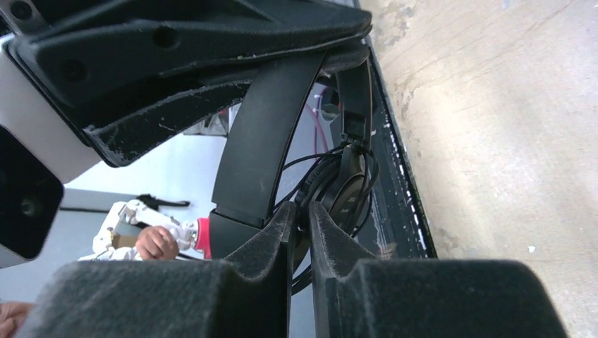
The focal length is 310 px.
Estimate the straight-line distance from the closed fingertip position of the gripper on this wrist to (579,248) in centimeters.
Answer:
24.1

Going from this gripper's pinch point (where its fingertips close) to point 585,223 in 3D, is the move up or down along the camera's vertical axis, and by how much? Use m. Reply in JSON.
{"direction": "down", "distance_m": 0.024}

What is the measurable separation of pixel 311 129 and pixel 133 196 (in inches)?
91.83

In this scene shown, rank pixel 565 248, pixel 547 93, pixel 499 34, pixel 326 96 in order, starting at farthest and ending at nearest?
pixel 326 96 > pixel 499 34 > pixel 547 93 > pixel 565 248

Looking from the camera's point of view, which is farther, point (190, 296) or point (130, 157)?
point (130, 157)

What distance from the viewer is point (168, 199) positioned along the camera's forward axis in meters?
2.607

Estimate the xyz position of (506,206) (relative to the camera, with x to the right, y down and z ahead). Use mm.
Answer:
(194, 31, 291)

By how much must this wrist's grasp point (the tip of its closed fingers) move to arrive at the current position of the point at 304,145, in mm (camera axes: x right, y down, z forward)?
(2, -77, 508)

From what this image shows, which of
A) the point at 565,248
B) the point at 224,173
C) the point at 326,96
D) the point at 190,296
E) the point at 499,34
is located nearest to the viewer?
the point at 190,296

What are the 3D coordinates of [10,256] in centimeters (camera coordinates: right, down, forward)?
(-10.9, 3.1, 11.2)

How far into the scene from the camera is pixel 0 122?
114 mm

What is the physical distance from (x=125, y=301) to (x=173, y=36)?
4.35 inches

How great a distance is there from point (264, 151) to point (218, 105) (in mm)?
41

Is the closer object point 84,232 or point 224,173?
point 224,173

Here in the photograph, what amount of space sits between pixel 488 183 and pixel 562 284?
105 mm

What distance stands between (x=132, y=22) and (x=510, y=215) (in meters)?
0.327

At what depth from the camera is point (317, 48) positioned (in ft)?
0.412

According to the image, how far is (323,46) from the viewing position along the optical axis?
0.411 ft

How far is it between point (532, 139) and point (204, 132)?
6.280 ft

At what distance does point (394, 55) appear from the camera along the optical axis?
0.459 m

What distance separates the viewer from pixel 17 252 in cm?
11.3

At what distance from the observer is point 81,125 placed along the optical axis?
123 mm

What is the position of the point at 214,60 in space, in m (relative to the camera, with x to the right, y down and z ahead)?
(-0.036, -0.045, 0.122)

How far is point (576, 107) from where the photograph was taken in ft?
0.830

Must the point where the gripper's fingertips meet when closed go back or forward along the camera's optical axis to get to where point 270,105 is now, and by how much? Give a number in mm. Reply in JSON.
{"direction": "back", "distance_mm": 31}

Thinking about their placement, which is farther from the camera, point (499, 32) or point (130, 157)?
point (499, 32)

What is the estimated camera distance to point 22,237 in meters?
0.116
